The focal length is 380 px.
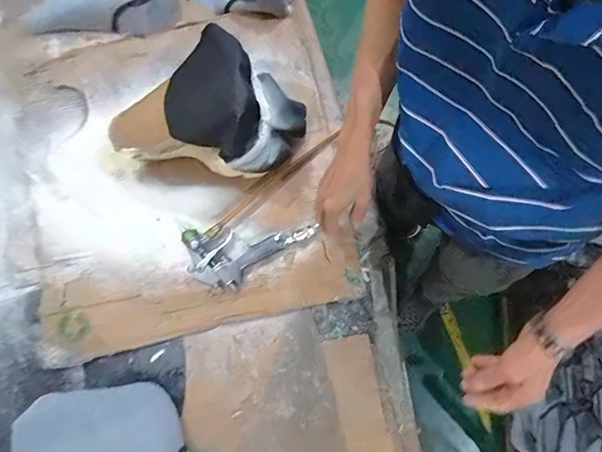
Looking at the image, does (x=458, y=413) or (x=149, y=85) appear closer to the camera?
(x=149, y=85)

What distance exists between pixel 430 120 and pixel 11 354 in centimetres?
76.6

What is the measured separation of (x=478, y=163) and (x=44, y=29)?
0.912 meters

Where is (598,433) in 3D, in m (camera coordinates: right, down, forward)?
(0.647, 0.451, 0.793)

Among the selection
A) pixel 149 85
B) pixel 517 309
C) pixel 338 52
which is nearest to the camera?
pixel 149 85

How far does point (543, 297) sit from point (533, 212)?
38.51 inches

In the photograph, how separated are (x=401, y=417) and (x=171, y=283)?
0.463 metres

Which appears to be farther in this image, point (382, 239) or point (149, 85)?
point (149, 85)

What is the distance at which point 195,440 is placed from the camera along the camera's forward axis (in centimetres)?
62.5

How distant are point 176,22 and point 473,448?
1.517m

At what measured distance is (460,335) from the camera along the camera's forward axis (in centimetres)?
130.4

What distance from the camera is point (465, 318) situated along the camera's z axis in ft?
4.283

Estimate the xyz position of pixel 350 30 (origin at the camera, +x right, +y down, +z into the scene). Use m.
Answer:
(0.204, -0.791, 1.550)

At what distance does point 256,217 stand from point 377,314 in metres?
0.282

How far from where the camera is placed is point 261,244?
0.680 meters

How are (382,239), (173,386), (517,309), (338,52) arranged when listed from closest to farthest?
(173,386) → (382,239) → (517,309) → (338,52)

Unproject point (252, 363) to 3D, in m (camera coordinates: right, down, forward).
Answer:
(-0.080, 0.234, 0.661)

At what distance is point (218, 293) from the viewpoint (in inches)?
26.68

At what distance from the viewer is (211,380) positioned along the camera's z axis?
0.653 metres

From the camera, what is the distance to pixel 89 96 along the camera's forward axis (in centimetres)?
78.6

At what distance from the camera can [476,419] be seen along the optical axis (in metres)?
1.276

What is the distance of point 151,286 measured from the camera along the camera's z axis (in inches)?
27.15
